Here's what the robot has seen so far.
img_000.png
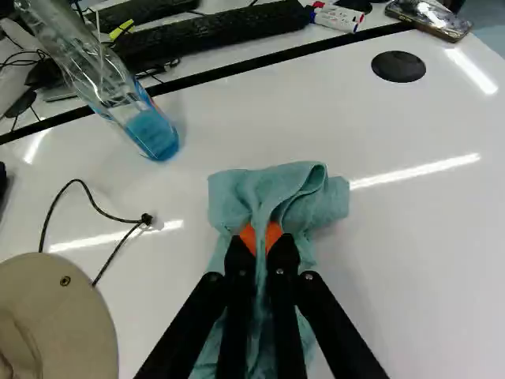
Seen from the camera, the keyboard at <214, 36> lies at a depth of 15.7 inches.
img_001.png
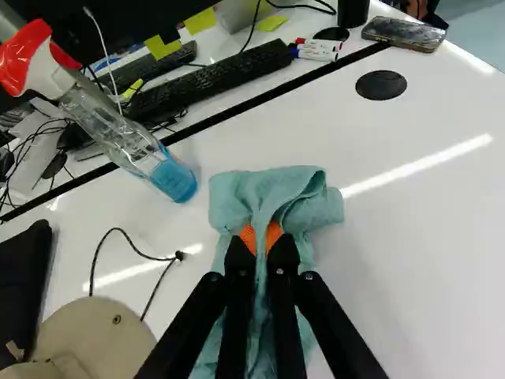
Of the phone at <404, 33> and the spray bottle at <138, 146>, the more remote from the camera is the phone.
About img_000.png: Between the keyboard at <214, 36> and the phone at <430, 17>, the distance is 17.5 inches.
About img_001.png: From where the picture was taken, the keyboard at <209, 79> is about 18.5 inches away.
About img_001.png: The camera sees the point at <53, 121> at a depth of 21.0 inches.
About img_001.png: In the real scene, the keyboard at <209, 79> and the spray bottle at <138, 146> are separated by 12.4 inches, point to point.
